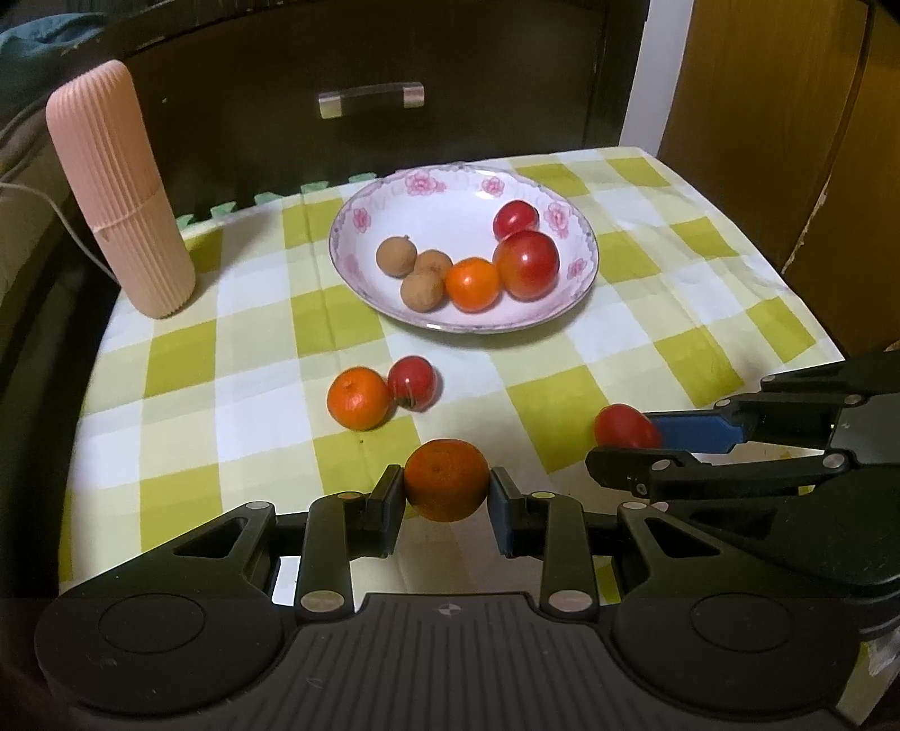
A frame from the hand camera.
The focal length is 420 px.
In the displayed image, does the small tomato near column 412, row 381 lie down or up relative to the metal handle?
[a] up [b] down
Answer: [b]
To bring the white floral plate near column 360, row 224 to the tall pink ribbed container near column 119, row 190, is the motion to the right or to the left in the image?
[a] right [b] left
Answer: [b]
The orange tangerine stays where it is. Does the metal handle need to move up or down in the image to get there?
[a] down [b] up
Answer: [a]
